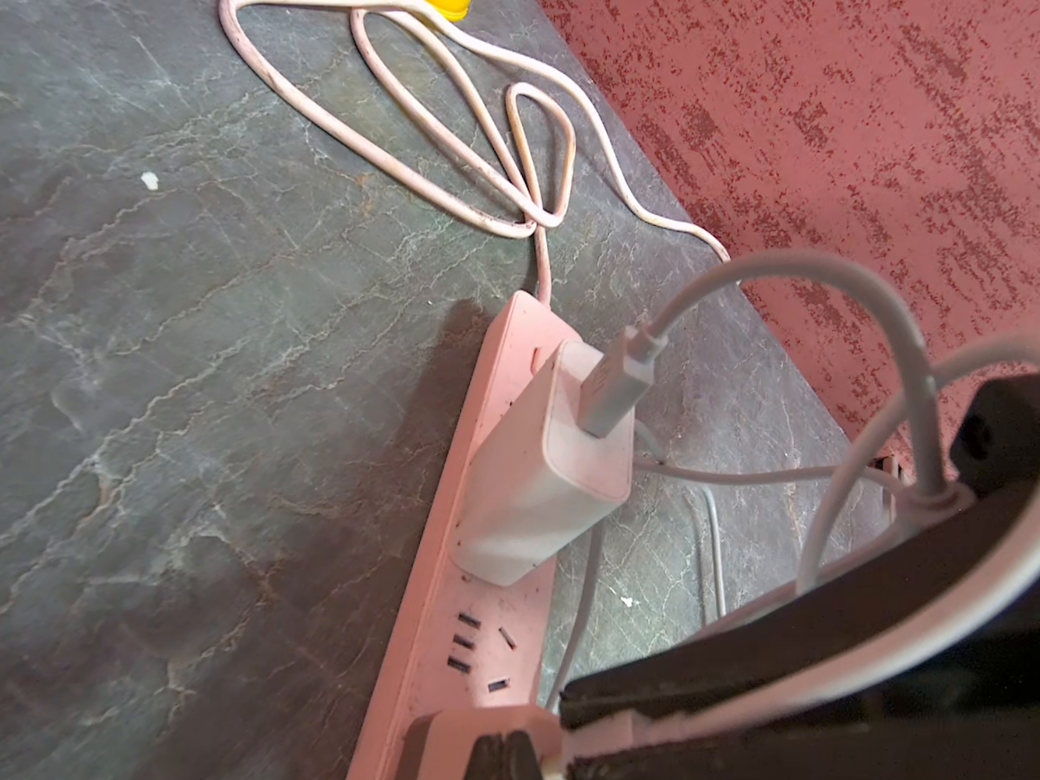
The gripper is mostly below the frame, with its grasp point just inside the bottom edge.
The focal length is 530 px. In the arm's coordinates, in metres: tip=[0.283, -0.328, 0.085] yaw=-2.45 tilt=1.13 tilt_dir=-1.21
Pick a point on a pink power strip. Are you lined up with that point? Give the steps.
Pink power strip: at (470, 647)
Spot straight below the gripper: (422, 770)
Error right in the image ≈ 0.022 m
Error up in the image ≈ 0.031 m
Image right, in the arm's axes = (cos(yaw), sin(yaw)) = (cos(-2.45), sin(-2.45)) = (-0.770, -0.638)
Image up, in the arm's axes = (-sin(yaw), cos(yaw)) = (0.638, -0.770)
Move = error right × image right + error up × image up = 0.022 × (-0.770, -0.638) + 0.031 × (0.638, -0.770) = (0.003, -0.038) m
Target = tip + move = (0.283, -0.328) + (0.003, -0.038) = (0.286, -0.366) m
Distance to move = √(0.003² + (-0.038)²) = 0.038 m
Lined up (within 0.02 m)? 0.038 ≥ 0.02, so no
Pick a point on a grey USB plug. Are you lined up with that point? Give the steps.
Grey USB plug: at (611, 386)
Spot straight below the gripper: (422, 770)
Error right in the image ≈ 0.013 m
Error up in the image ≈ 0.070 m
Image right, in the arm's axes = (cos(yaw), sin(yaw)) = (cos(-2.45), sin(-2.45)) = (-0.770, -0.638)
Image up, in the arm's axes = (-sin(yaw), cos(yaw)) = (0.638, -0.770)
Move = error right × image right + error up × image up = 0.013 × (-0.770, -0.638) + 0.070 × (0.638, -0.770) = (0.035, -0.062) m
Target = tip + move = (0.283, -0.328) + (0.035, -0.062) = (0.318, -0.390) m
Distance to move = √(0.035² + (-0.062)²) = 0.071 m
Lined up (within 0.02 m)? 0.071 ≥ 0.02, so no
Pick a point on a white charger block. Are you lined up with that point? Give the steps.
White charger block: at (537, 483)
Spot straight below the gripper: (422, 770)
Error right in the image ≈ 0.008 m
Error up in the image ≈ 0.055 m
Image right, in the arm's axes = (cos(yaw), sin(yaw)) = (cos(-2.45), sin(-2.45)) = (-0.770, -0.638)
Image up, in the arm's axes = (-sin(yaw), cos(yaw)) = (0.638, -0.770)
Move = error right × image right + error up × image up = 0.008 × (-0.770, -0.638) + 0.055 × (0.638, -0.770) = (0.029, -0.047) m
Target = tip + move = (0.283, -0.328) + (0.029, -0.047) = (0.312, -0.375) m
Distance to move = √(0.029² + (-0.047)²) = 0.055 m
Lined up (within 0.02 m)? 0.055 ≥ 0.02, so no
